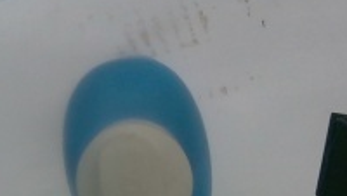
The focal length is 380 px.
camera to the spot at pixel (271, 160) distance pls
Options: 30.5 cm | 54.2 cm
30.5 cm
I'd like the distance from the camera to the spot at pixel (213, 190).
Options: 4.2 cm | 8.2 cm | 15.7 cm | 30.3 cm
30.3 cm
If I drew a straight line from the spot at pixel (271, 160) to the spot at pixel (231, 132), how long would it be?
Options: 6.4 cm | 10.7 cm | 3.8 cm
3.8 cm
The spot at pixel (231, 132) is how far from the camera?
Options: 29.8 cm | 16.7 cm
29.8 cm
